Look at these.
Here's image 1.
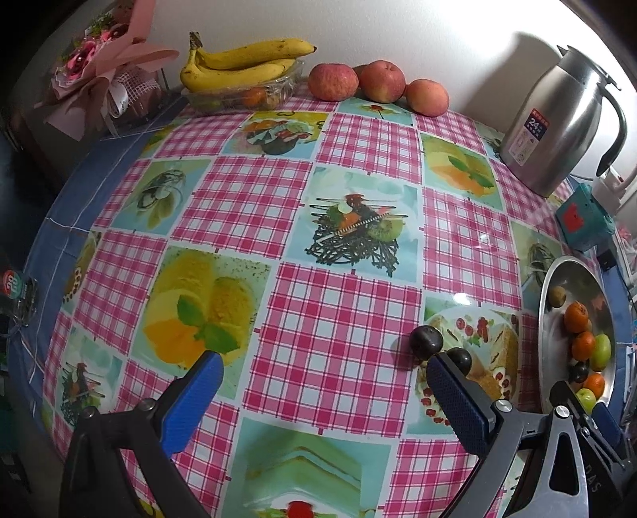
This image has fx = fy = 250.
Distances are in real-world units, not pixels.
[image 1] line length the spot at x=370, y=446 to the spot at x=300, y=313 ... 115mm.
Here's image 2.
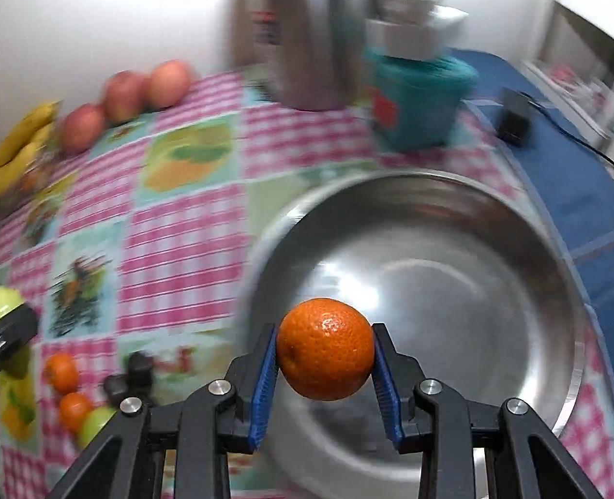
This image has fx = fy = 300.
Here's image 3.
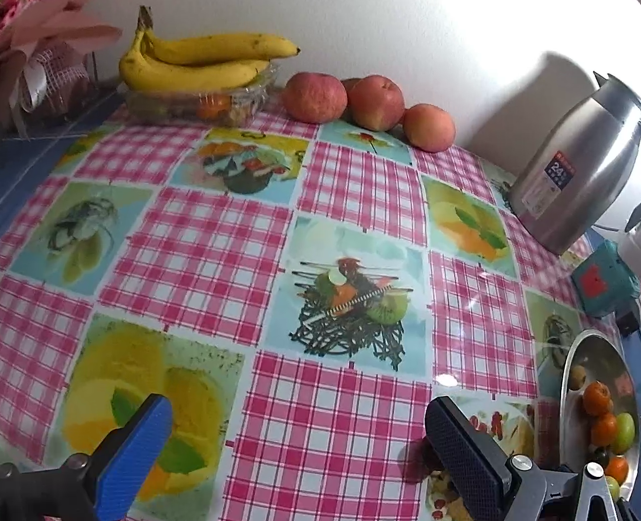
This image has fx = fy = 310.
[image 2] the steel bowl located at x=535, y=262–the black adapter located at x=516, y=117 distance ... 161mm.
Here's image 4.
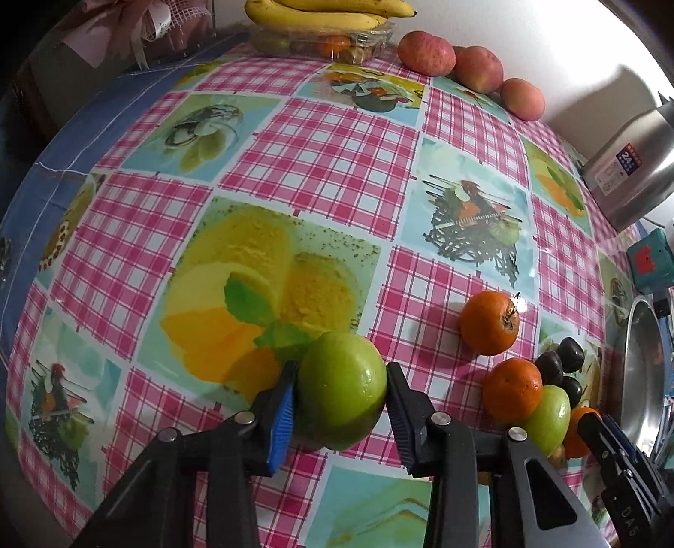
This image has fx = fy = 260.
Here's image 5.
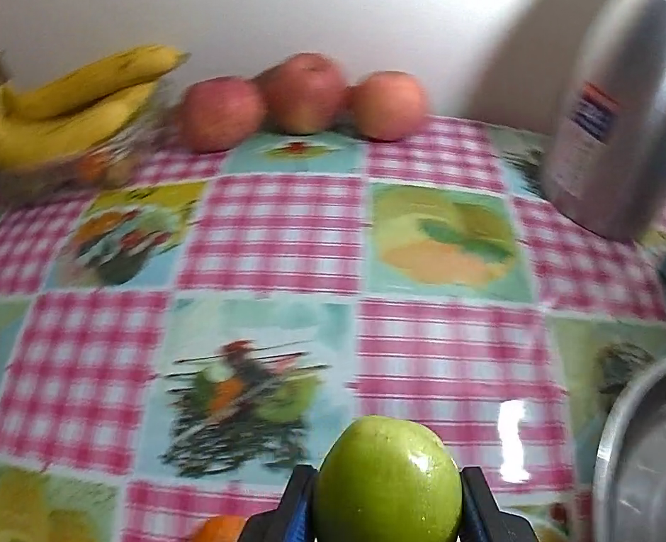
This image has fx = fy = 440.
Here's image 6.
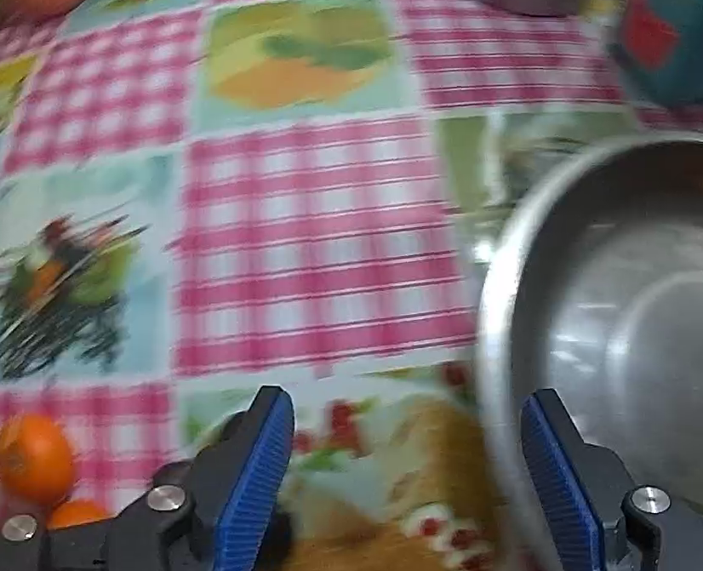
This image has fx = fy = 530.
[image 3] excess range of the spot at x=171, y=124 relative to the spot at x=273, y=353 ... 127mm.
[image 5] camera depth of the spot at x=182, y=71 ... 402mm.
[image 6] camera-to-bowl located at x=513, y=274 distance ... 174mm.
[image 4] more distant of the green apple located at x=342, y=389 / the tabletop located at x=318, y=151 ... The tabletop.
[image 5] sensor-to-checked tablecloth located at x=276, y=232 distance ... 301mm.
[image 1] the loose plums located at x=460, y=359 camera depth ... 150mm.
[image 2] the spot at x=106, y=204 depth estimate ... 264mm.
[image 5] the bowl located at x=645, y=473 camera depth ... 184mm.
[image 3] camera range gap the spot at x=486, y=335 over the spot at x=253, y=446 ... 79mm.
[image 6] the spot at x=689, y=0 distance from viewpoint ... 190mm.
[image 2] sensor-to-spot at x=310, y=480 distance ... 117mm.
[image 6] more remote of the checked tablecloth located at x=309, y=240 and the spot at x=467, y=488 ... The checked tablecloth located at x=309, y=240.
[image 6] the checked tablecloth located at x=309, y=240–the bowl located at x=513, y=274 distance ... 88mm.
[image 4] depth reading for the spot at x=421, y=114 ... 210mm.
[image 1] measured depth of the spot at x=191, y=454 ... 133mm.
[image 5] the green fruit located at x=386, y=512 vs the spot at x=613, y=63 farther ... The spot at x=613, y=63.
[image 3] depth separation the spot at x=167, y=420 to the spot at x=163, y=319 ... 83mm.
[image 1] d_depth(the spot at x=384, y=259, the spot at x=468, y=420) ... 137mm.
